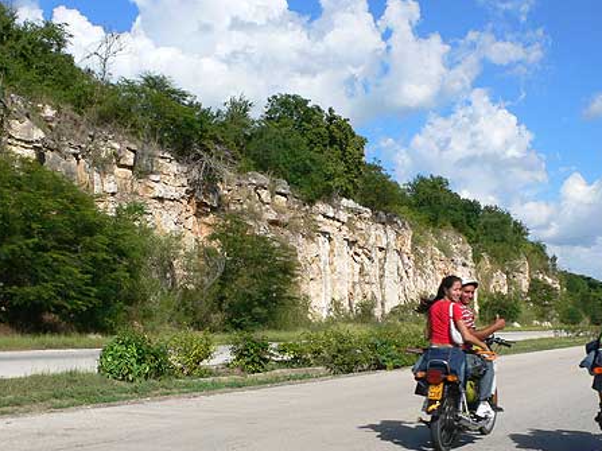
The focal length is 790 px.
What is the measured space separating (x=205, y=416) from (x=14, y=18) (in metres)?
41.2

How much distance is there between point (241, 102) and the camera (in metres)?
60.6

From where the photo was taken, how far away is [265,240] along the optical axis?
154 ft

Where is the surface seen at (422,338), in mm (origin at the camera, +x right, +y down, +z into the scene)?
(3788, 3535, 24577)

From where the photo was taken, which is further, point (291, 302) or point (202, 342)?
point (291, 302)

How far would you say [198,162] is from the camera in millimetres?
49727

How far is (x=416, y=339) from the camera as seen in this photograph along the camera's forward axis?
79.8ft

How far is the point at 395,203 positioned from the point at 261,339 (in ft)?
169

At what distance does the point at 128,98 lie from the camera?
47.7m

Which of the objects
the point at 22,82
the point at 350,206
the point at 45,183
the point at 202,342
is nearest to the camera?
the point at 202,342

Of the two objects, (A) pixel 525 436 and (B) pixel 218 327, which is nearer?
(A) pixel 525 436

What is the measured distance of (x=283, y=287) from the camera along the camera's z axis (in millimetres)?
46622

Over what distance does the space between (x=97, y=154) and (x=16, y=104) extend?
515 cm

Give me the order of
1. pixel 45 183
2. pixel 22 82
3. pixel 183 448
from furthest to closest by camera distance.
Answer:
pixel 22 82 → pixel 45 183 → pixel 183 448

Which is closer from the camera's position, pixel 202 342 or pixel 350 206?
pixel 202 342

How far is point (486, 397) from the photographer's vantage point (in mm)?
9546

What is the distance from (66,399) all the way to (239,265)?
1306 inches

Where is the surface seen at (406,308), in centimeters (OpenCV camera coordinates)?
(838, 666, 6277)

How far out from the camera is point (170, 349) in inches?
680

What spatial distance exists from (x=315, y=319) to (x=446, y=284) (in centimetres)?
4305

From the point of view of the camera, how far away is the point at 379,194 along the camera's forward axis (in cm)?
6817

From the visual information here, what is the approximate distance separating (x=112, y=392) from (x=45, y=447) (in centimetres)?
488

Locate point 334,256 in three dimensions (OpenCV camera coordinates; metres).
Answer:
(2.47, 2.27, 57.86)
